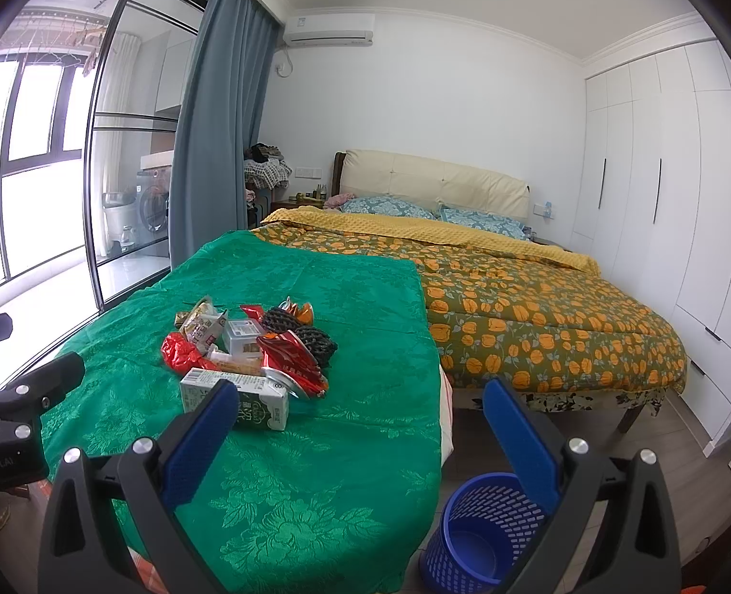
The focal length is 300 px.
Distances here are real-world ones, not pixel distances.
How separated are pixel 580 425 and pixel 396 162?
225.4 cm

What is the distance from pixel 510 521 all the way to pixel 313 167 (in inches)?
110.39

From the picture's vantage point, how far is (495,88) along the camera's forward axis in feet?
6.582

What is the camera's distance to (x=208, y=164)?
1.647 metres

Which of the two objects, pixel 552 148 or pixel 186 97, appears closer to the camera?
pixel 186 97

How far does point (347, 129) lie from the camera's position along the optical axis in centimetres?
236.0

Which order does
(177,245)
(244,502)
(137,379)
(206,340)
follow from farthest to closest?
(177,245), (206,340), (137,379), (244,502)

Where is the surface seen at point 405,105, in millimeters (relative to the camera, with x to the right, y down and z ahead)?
(365, -1707, 2211)

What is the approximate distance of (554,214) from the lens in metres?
2.346

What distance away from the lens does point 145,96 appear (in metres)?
1.748

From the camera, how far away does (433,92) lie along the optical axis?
2.125 metres

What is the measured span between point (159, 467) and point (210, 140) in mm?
2136

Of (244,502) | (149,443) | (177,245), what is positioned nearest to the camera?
(149,443)

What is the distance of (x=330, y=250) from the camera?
3.385 ft

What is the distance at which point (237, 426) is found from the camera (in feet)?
0.944

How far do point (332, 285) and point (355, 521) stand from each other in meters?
0.569

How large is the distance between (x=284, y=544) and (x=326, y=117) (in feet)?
9.409

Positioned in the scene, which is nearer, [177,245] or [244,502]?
[244,502]

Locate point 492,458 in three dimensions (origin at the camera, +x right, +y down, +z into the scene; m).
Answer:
(0.416, 0.522, 0.791)

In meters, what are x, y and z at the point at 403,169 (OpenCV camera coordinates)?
(0.317, -1.062, 2.287)

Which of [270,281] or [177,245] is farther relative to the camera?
[177,245]

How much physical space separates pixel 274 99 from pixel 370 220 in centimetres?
202.1

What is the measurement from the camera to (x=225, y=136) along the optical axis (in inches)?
66.74
